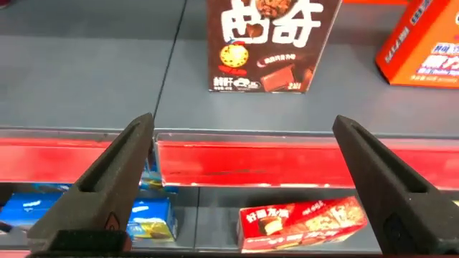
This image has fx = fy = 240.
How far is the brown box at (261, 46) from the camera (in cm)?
19.0
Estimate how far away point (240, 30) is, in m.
0.17
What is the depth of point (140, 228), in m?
0.41
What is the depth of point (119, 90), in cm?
21.6
